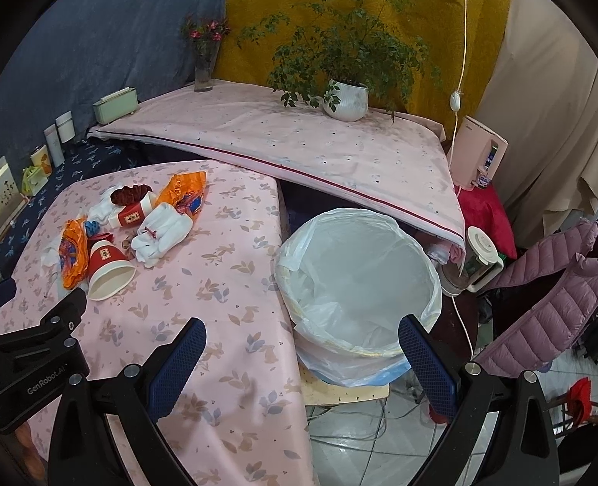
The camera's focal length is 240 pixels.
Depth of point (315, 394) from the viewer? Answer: 41.9 cm
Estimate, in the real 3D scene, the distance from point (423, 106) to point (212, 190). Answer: 87.5 cm
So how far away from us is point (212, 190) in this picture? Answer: 44.2 cm
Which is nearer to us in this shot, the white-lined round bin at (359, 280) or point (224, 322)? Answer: Point (224, 322)
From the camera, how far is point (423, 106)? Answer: 76.0 cm
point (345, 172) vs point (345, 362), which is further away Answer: Point (345, 172)
